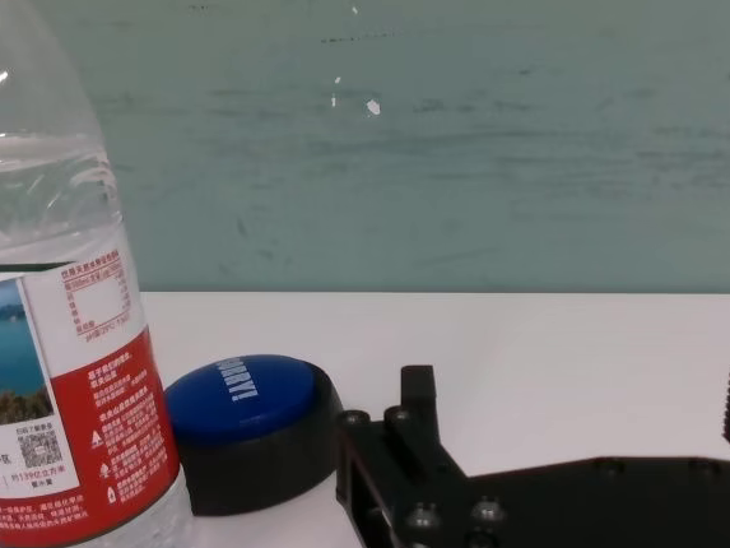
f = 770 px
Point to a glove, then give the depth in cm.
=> glove not found
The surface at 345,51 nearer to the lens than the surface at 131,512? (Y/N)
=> N
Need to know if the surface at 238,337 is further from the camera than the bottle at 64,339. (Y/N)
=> Y
